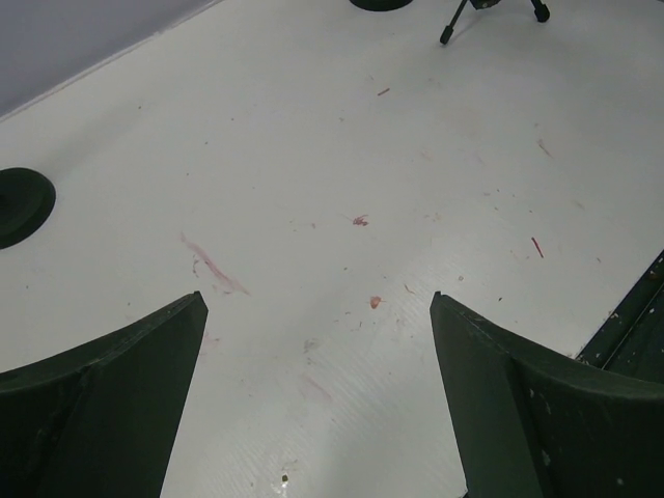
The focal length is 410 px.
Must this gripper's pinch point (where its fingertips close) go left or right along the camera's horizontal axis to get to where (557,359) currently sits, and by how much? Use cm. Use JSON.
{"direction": "right", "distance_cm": 5.4}

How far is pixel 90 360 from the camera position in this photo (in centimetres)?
8.6

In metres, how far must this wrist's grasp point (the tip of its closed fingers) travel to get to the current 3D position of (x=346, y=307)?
0.241

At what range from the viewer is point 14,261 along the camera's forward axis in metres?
0.442

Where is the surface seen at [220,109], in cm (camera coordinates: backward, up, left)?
(-53.4, 19.1, 15.1)

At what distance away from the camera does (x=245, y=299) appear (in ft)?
1.310

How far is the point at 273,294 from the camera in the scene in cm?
40.0

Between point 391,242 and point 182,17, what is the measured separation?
0.532 metres

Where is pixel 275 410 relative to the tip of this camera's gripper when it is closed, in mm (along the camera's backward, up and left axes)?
(-198, -115, 45)

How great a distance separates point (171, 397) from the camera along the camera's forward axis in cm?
12.1

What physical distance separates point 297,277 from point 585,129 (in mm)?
378

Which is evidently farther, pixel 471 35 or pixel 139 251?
pixel 471 35

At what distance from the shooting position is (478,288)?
0.386 metres

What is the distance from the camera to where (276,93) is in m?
0.540

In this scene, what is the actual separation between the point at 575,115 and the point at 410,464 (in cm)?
43.5

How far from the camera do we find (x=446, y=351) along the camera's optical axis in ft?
0.431

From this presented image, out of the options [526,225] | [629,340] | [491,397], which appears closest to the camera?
[491,397]

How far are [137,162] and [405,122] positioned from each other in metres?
0.334

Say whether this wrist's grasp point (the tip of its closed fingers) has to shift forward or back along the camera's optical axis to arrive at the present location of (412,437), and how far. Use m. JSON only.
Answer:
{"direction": "forward", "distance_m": 0.180}

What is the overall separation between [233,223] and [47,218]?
22.5 cm

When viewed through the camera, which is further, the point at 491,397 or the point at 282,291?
the point at 282,291

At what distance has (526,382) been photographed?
7.7cm

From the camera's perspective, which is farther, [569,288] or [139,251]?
[139,251]

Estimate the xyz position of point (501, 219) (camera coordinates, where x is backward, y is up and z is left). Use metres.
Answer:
(-0.421, 0.036, -0.174)

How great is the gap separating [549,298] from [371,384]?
0.606 feet

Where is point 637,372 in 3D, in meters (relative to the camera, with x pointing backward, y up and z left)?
(-0.340, -0.101, -0.256)

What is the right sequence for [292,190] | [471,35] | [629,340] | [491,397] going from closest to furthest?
[491,397], [629,340], [292,190], [471,35]
